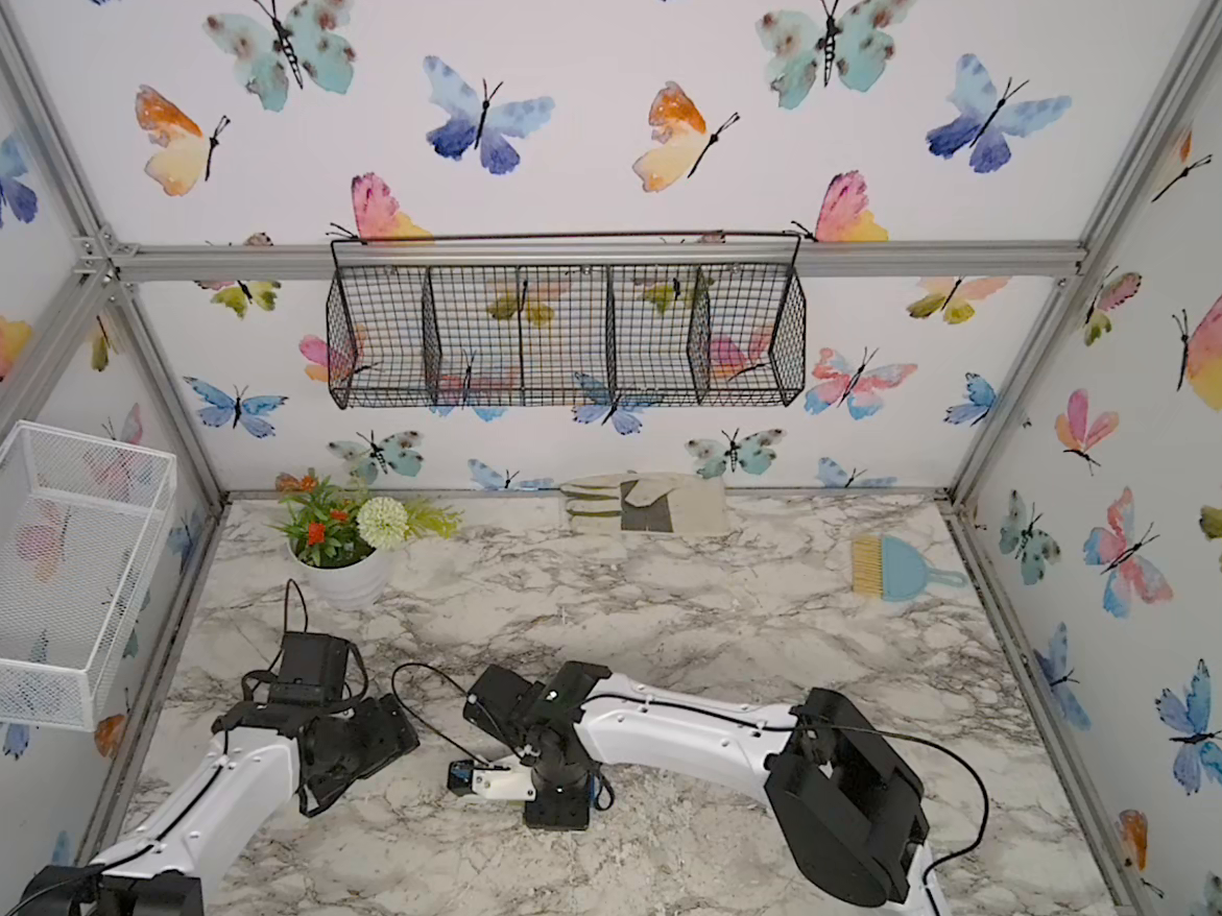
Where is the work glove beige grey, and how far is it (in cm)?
(679, 503), 122.5 cm
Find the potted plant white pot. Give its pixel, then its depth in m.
(362, 580), 1.047 m
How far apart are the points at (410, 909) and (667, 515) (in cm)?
66.1
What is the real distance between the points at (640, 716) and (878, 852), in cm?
18.9
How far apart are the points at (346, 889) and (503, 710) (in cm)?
30.9
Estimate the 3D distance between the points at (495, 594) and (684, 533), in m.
0.30
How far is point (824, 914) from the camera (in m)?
0.84
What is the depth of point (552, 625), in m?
1.08
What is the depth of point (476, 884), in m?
0.86
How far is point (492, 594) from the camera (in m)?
1.12
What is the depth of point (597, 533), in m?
1.19
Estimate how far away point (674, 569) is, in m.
1.15
